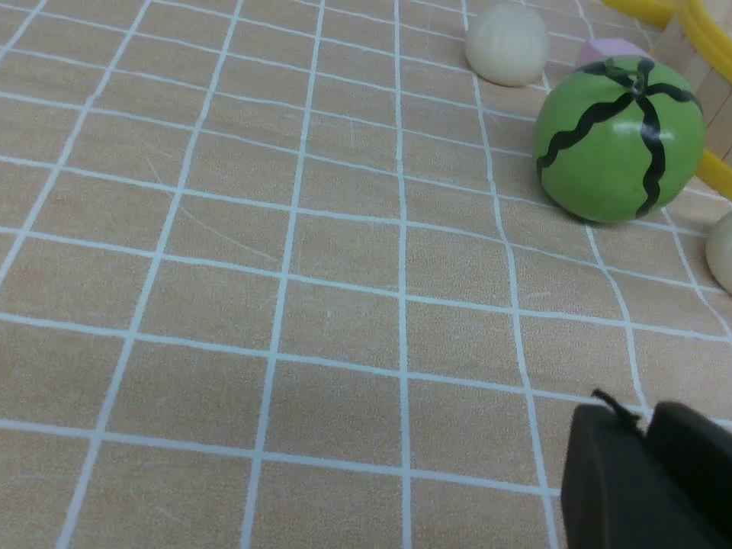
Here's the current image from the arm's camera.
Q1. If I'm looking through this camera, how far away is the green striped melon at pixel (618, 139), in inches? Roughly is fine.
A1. 11 inches.

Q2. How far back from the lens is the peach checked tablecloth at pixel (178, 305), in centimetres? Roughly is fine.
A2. 25 centimetres.

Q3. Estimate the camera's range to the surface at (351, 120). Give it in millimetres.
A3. 353 millimetres.

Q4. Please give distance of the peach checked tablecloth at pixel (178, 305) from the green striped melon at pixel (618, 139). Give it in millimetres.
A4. 191 millimetres.

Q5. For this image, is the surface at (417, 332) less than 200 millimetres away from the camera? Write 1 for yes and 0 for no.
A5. 0

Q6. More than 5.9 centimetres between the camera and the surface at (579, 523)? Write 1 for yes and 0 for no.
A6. 1

